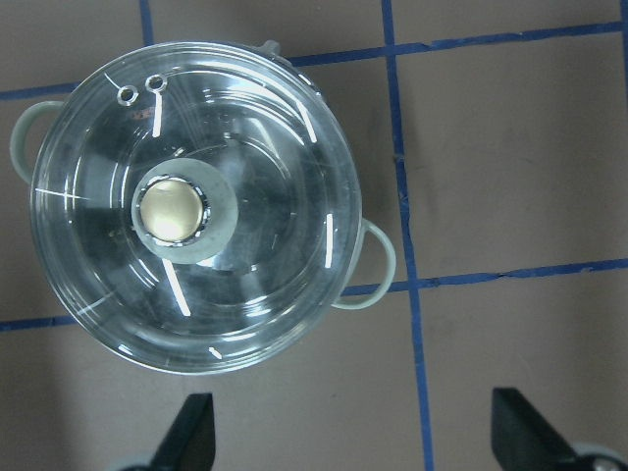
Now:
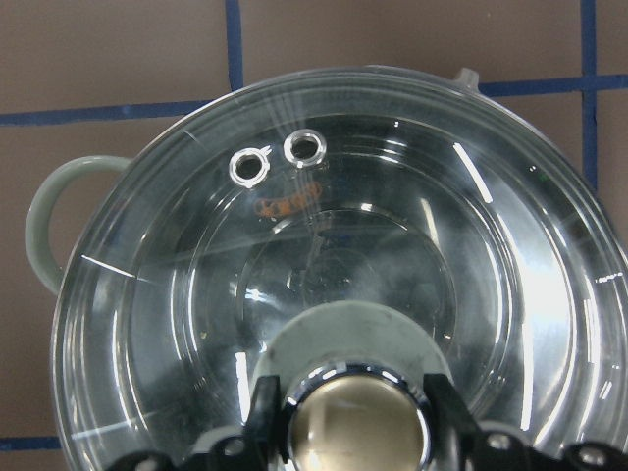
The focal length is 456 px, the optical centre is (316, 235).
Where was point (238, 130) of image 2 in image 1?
[126, 82]
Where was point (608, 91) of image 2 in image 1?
[404, 55]
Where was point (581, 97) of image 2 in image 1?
[385, 60]
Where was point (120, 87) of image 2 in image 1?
[72, 70]
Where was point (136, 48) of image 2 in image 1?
[82, 43]
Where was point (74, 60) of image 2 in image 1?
[39, 53]
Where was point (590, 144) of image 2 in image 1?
[393, 92]
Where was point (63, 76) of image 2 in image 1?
[33, 64]
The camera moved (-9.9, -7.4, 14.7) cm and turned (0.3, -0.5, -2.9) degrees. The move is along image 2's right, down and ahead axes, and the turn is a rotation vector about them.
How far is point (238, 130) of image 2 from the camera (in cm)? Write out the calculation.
Match in image 1: (126, 82)
Lens distortion: small
Corrected for the turn = (126, 82) rotated by (-0.3, 0.5, 2.9) degrees = (139, 76)
Shift in x = 139 − 238 = -99 px
Pixels from centre = 139 − 316 = -177 px
Depth = (focal length × move right − pixels from centre × move ahead) / shift = (456 × (-9.9) − (-177) × 14.7) / (-99) = (-4514.4 − (-2601.9)) / (-99) = -1912.5 / (-99) = 19.3 cm
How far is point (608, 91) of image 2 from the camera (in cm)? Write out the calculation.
Match in image 1: (404, 55)
Lens distortion: small
Corrected for the turn = (404, 55) rotated by (-0.3, 0.5, 2.9) degrees = (417, 62)
Shift in x = 417 − 608 = -191 px
Pixels from centre = 417 − 316 = 101 px
Depth = (focal length × move right − pixels from centre × move ahead) / shift = (456 × (-9.9) − 101 × 14.7) / (-191) = (-4514.4 − 1484.7) / (-191) = -5999.1 / (-191) = 31.4 cm
